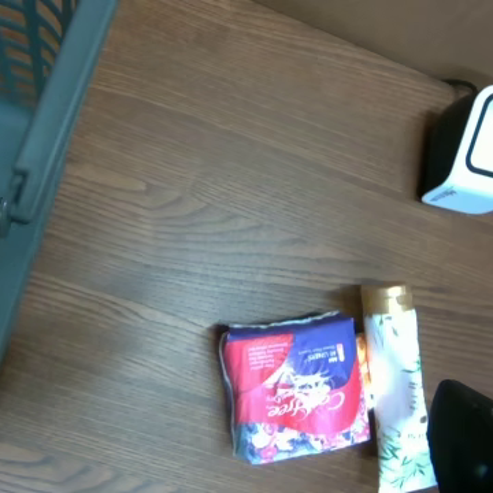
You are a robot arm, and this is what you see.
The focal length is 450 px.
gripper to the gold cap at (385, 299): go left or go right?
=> Right.
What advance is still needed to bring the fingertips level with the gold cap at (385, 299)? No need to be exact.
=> 30 centimetres.
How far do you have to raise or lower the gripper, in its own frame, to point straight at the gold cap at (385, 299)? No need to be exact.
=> 17 centimetres down.
